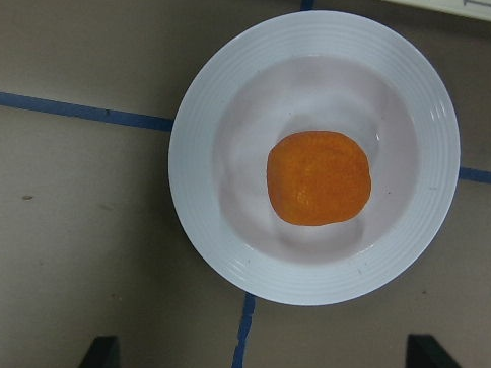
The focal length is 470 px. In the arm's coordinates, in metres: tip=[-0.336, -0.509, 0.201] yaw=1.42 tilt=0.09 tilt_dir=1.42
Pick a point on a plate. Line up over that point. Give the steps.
Plate: at (317, 70)
Going straight down, the gripper lands at: (216, 226)
Error right in the picture ≈ 0.078 m
Error up in the picture ≈ 0.115 m
Picture right, in the arm's axes = (cos(yaw), sin(yaw)) = (cos(1.42), sin(1.42)) = (0.150, 0.989)
Picture up, in the arm's axes = (-sin(yaw), cos(yaw)) = (-0.989, 0.150)
Move = error right × picture right + error up × picture up = 0.078 × (0.150, 0.989) + 0.115 × (-0.989, 0.150) = (-0.102, 0.094) m
New position = tip + move = (-0.336, -0.509) + (-0.102, 0.094) = (-0.438, -0.415) m
Distance to move = √((-0.102)² + 0.094²) = 0.139 m
Already lined up (within 0.02 m)? 0.139 ≥ 0.02, so no
